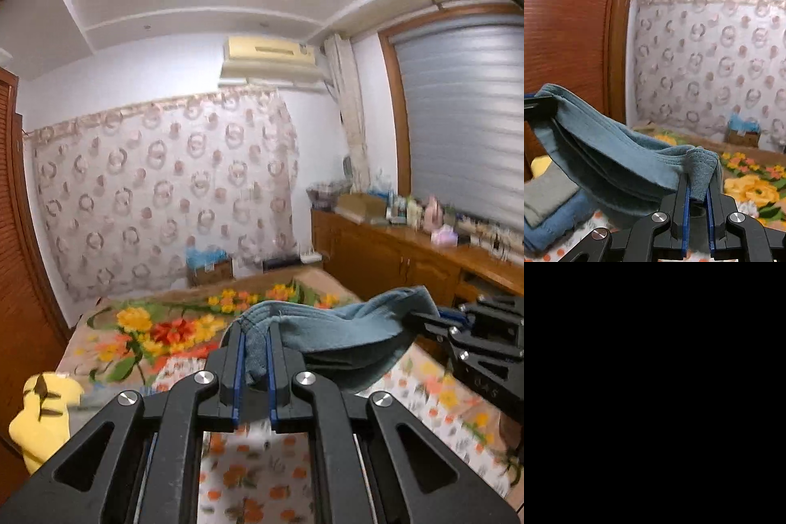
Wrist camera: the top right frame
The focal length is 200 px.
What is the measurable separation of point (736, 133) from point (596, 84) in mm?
1120

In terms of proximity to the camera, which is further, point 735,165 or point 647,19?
point 647,19

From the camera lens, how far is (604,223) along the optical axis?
38.7cm

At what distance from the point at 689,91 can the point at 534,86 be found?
137.9cm

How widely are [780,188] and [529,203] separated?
38.31 inches

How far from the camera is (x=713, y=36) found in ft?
5.159

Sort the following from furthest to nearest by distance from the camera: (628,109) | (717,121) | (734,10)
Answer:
(628,109)
(717,121)
(734,10)

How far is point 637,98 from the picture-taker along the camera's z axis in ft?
7.013

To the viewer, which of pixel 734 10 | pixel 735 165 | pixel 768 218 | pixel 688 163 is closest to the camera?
pixel 688 163

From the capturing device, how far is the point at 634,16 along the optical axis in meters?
1.855

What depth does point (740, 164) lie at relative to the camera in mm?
1009

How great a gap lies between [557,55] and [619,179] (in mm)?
953

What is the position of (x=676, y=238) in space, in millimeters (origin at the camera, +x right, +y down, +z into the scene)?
(7, 43, 71)

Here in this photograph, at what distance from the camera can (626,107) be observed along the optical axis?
2209mm

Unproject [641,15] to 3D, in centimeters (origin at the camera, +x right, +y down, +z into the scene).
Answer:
(-18.6, -117.8, 181.5)

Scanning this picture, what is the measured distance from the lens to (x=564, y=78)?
951 mm

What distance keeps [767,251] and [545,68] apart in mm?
1024

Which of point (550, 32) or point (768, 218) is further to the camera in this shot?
point (550, 32)

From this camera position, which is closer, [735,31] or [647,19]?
[735,31]

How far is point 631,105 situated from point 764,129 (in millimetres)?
1387

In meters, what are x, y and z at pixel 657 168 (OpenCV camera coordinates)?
(0.001, 0.025, 0.133)

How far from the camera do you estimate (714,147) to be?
1.193 m

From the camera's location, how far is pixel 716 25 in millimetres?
1530
